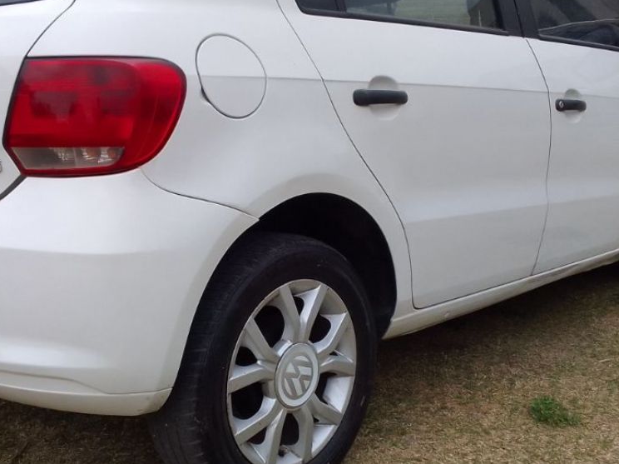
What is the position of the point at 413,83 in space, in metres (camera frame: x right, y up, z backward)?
(0.29, 0.41, -2.61)

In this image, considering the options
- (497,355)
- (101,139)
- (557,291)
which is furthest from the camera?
(557,291)

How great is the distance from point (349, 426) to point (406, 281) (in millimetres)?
443

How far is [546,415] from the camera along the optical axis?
2.98 meters

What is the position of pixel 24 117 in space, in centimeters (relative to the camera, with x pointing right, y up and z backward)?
(-60, 24, -195)

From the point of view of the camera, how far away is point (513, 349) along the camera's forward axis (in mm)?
3615

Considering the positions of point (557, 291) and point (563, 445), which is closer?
point (563, 445)

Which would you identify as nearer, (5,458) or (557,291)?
(5,458)

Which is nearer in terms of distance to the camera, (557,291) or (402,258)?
(402,258)

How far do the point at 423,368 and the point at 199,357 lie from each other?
148 cm

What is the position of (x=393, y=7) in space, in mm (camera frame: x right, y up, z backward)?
(237, 641, -2691)

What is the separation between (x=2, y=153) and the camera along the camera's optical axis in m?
1.99

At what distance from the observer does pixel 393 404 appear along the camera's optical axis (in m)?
3.10

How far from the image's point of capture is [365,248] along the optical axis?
8.81 ft

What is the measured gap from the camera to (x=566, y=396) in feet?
10.4

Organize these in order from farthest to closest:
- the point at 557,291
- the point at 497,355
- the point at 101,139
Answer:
1. the point at 557,291
2. the point at 497,355
3. the point at 101,139

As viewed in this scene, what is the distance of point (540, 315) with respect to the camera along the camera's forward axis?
13.3 feet

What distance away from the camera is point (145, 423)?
297 cm

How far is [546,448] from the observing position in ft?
9.12

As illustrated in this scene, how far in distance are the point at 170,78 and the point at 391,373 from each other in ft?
5.68

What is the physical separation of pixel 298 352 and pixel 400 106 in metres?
0.73

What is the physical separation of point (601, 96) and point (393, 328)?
4.24 feet

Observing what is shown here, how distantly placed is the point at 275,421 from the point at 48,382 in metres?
0.62
